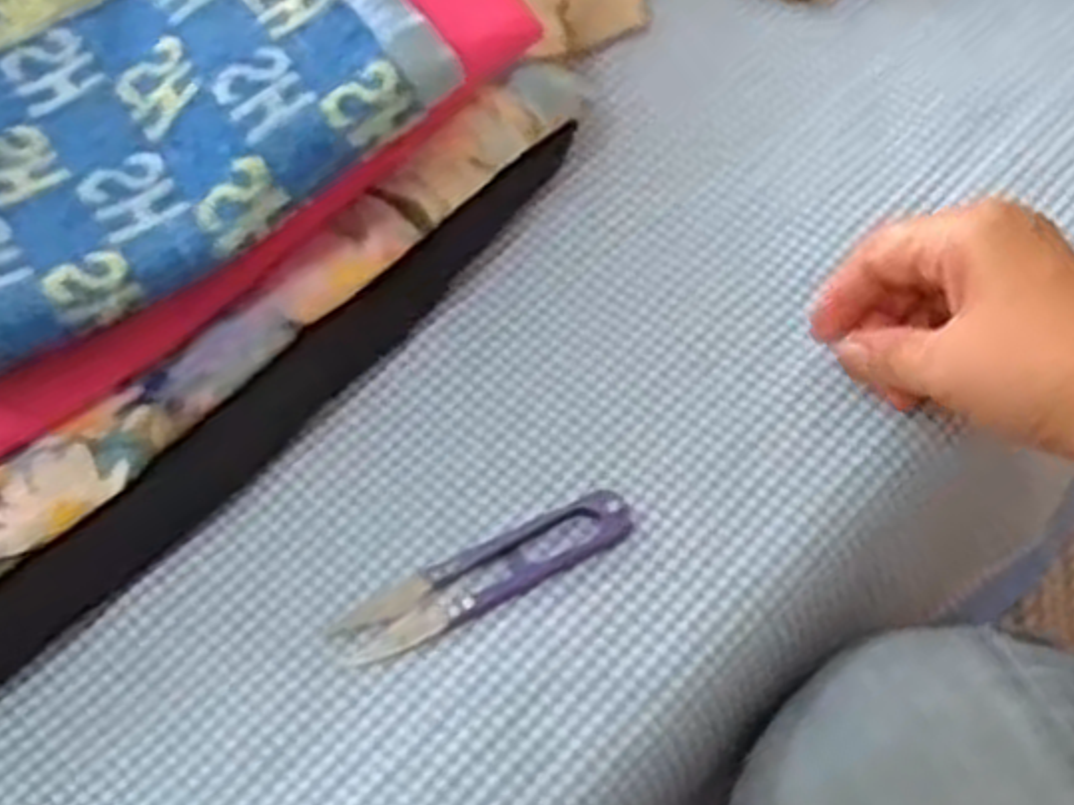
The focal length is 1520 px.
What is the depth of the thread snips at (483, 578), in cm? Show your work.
Edge pixels: (342, 649), (629, 505)
Actual size ≈ 10.6 cm
Size in pixels = √((629 − 342)² + (649 − 505)²) = 321 px
Distance from the camera = focal length × actual size / size in pixels = 1520 × 10.6 / 321 = 50.2 cm
